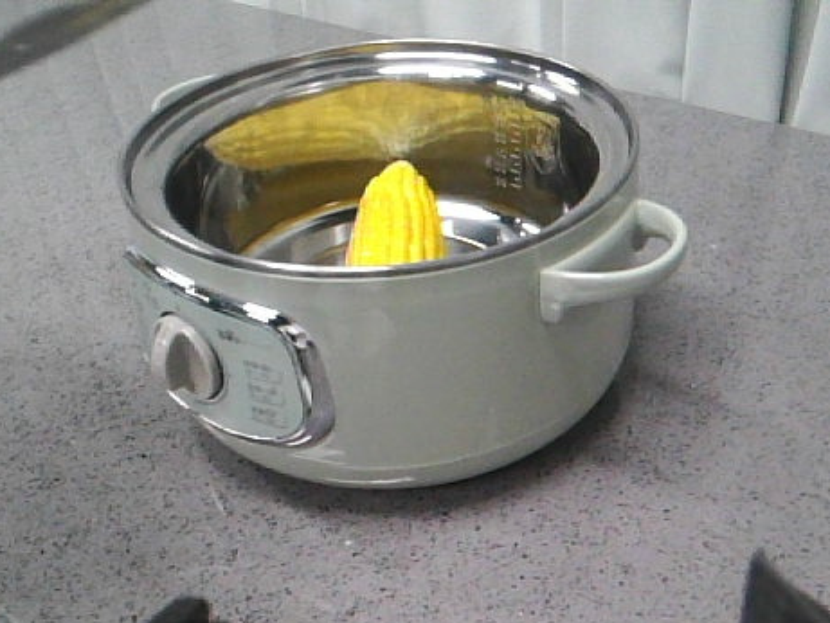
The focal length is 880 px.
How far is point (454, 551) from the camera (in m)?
0.399
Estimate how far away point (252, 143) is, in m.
0.480
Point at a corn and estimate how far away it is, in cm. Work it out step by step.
Position in the image: (398, 220)
Edge pixels: (357, 215), (436, 209)
Size in pixels = sqrt((436 - 357)^2 + (215 - 209)^2) = 79 px
True size: about 4.1 cm
Distance from the camera = focal length * true size / size in pixels = 880 * 4.1 / 79 = 45.7 cm
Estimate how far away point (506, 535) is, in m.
0.405
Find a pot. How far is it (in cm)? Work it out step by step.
Position in the image: (422, 373)
Edge pixels: (141, 314), (668, 209)
Size in pixels = sqrt((668 - 141)^2 + (314 - 209)^2) = 537 px
True size: about 22.8 cm
Distance from the camera = focal length * true size / size in pixels = 880 * 22.8 / 537 = 37.4 cm
